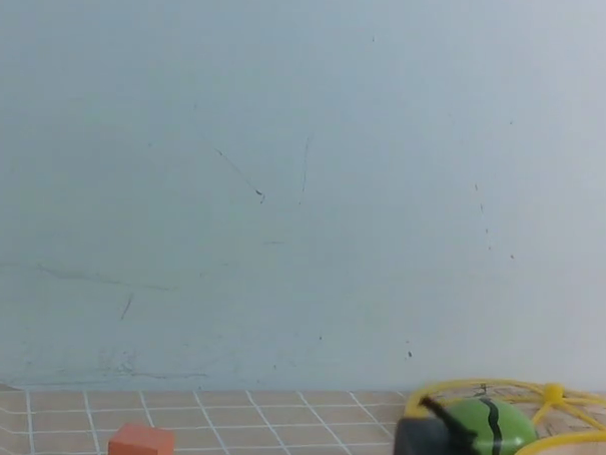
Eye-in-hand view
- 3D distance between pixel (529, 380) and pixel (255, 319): 28 cm
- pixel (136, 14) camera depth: 70 cm
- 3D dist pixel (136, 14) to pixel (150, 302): 24 cm
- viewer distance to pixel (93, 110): 70 cm
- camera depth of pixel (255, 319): 80 cm
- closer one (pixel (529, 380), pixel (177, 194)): pixel (177, 194)
